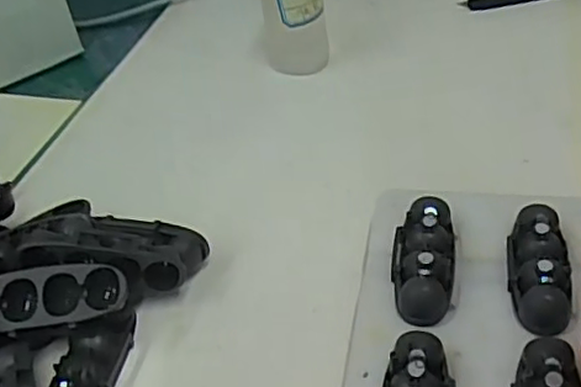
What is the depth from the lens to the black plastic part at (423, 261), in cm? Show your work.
Edge pixels: (423, 196), (423, 327)
True size across the line of sight ≈ 5.3 cm
Size in the image = 327 - 196 = 131 px
Focal length ≈ 700 px
Distance = focal length · true size / size in the image = 700 · 5.3 / 131 = 28.3 cm
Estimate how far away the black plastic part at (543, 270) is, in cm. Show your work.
Edge pixels: (537, 203), (542, 336)
True size across the line of sight ≈ 5.3 cm
Size in the image = √((542 - 537)² + (336 - 203)²) = 133 px
Distance = focal length · true size / size in the image = 700 · 5.3 / 133 = 27.9 cm
